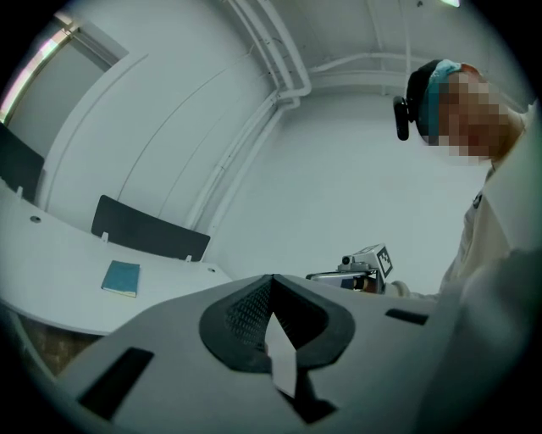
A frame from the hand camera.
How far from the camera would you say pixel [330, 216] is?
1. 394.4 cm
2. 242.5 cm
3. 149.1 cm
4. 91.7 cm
4
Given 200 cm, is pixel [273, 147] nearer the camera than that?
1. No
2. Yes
2
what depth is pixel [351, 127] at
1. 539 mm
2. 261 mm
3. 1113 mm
3
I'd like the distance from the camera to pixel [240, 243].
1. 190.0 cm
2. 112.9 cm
2
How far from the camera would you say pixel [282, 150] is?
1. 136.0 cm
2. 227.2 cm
1
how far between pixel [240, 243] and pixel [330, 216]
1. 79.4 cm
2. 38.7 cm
1
